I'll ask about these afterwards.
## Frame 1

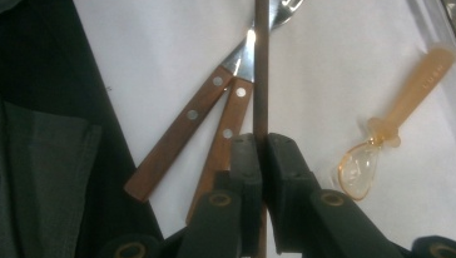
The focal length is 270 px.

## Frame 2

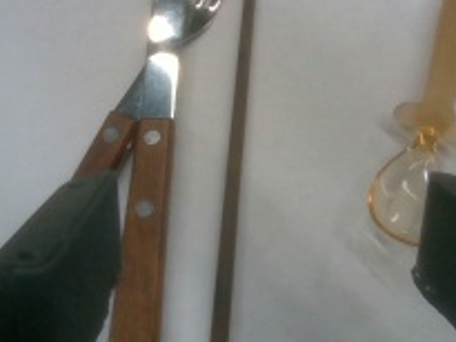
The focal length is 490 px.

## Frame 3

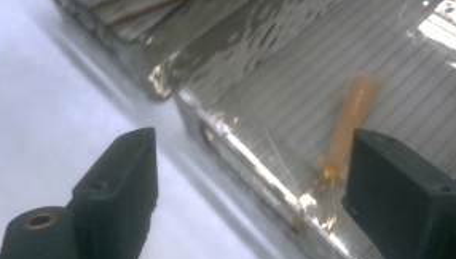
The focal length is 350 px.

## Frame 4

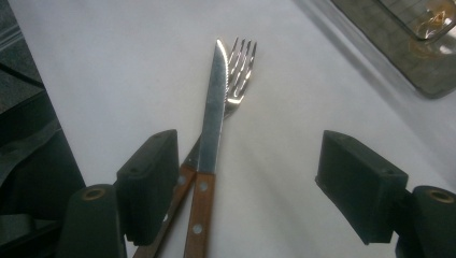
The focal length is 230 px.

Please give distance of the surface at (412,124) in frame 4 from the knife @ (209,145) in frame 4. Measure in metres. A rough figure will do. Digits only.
0.15
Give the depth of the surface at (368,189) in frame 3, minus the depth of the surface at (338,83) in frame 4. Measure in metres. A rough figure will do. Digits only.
-0.09
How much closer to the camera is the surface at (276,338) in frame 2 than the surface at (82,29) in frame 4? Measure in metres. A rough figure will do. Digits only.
0.06
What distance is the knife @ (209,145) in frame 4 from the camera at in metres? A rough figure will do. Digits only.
0.17
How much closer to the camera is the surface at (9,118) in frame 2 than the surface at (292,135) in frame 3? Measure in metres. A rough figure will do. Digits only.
0.06
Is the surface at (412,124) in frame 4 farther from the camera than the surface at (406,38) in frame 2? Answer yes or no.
no
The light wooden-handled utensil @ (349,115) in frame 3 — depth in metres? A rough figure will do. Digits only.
0.25
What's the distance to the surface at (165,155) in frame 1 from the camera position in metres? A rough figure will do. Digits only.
0.16
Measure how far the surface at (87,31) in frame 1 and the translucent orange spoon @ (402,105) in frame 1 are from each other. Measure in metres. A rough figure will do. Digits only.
0.21
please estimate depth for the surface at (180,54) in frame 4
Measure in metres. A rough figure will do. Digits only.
0.20
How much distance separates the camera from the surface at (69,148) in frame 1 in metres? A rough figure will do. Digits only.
0.23
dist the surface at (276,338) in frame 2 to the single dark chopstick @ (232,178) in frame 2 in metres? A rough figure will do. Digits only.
0.06
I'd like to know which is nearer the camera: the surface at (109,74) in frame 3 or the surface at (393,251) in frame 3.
surface at (393,251) in frame 3
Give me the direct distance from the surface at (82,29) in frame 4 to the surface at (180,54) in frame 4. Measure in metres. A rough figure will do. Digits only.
0.10
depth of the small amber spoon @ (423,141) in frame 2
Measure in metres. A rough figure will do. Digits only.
0.18
